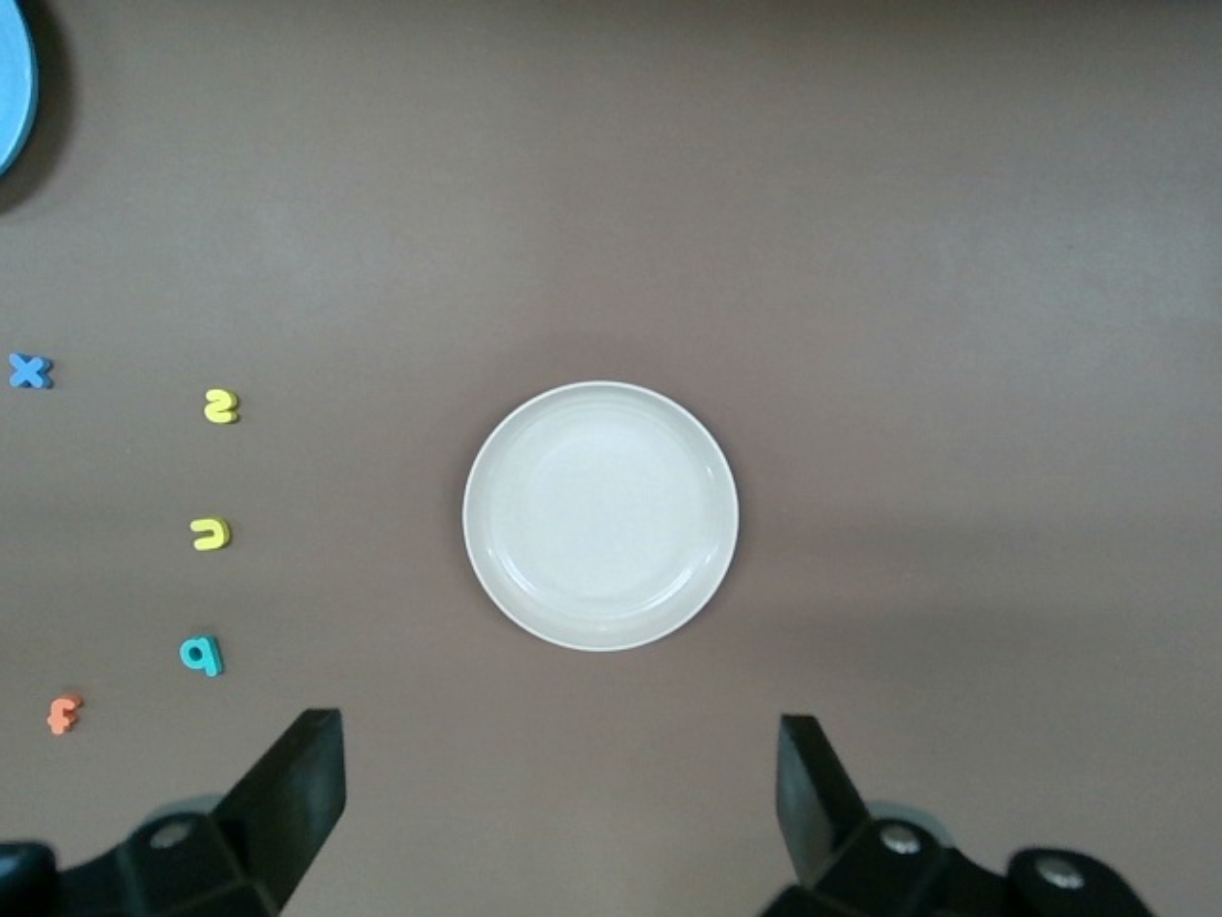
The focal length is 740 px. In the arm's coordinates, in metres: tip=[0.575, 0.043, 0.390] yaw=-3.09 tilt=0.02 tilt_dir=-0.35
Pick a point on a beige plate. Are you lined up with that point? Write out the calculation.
Beige plate: at (602, 518)
Spot straight below the gripper: (604, 485)
Error right in the image ≈ -0.001 m
Error up in the image ≈ -0.025 m
Image right, in the arm's axes = (cos(yaw), sin(yaw)) = (cos(-3.09), sin(-3.09)) = (-0.999, -0.052)
Image up, in the arm's axes = (-sin(yaw), cos(yaw)) = (0.052, -0.999)
Move = error right · image right + error up · image up = -0.001 · (-0.999, -0.052) + (-0.025) · (0.052, -0.999) = (0.000, 0.025) m
New position = tip + move = (0.575, 0.043) + (0.000, 0.025) = (0.575, 0.068) m
Distance to move = √(0.000² + 0.025²) = 0.025 m
Lined up (within 0.02 m)? 0.025 ≥ 0.02, so no
